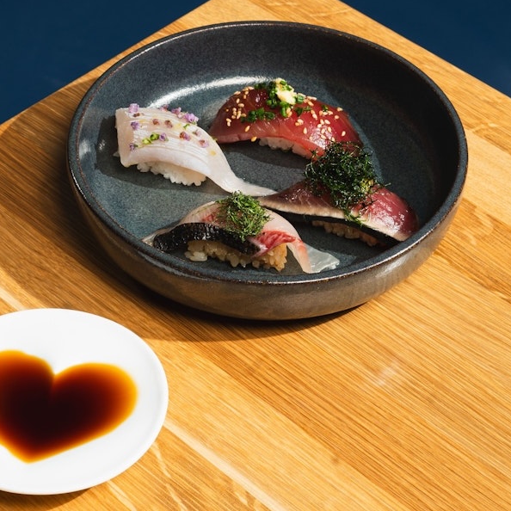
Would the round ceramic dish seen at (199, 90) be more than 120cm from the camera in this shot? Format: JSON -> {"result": false}
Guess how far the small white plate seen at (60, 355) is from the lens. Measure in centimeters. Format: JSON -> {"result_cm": 53.5}
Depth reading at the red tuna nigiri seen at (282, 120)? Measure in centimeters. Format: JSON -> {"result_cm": 63.0}
